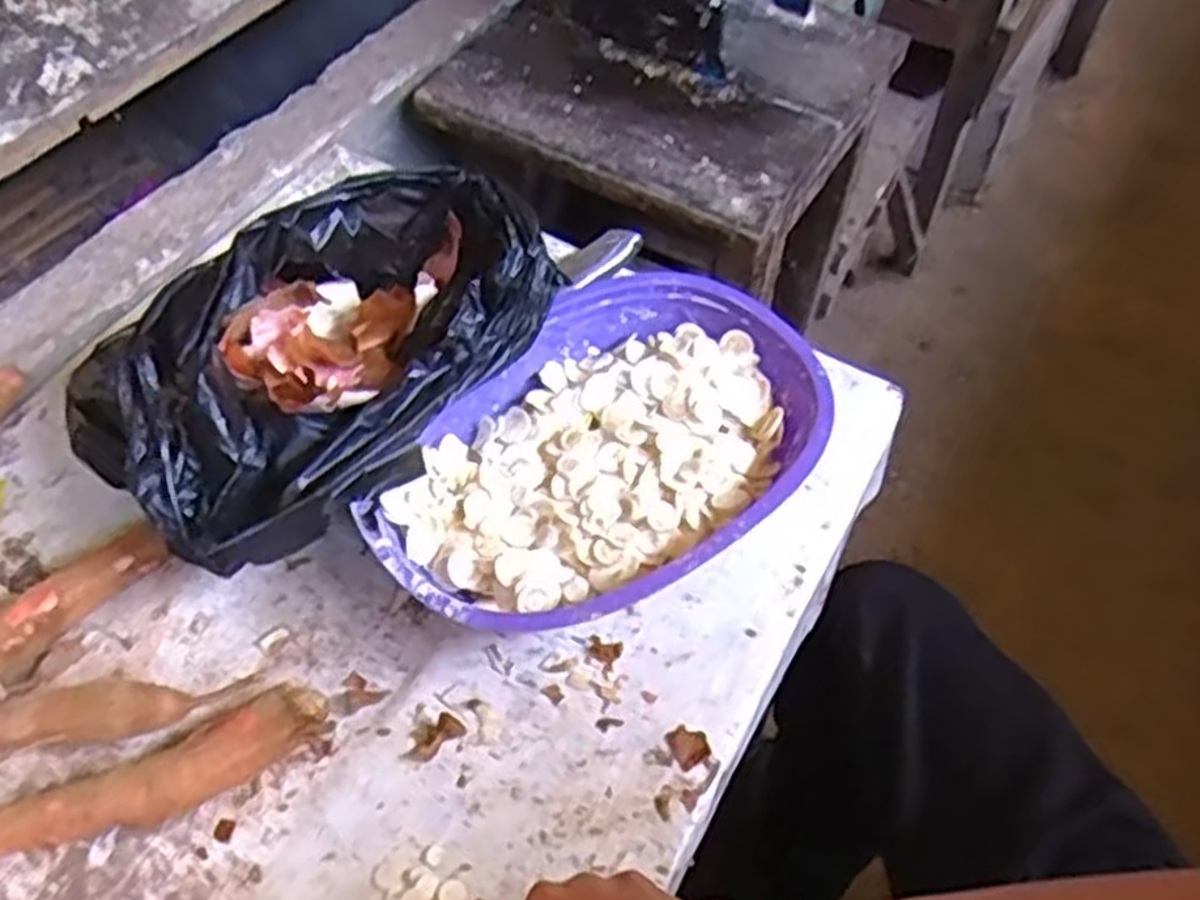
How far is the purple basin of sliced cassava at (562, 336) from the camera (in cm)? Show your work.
Opposite edges: (444, 618), (760, 302)
Real size ~ 28.6 cm
Apparent size = sqrt((760 - 444)**2 + (618 - 302)**2) = 447 px
Focal length ~ 980 px
Distance = focal length * real size / apparent size = 980 * 28.6 / 447 = 62.7 cm
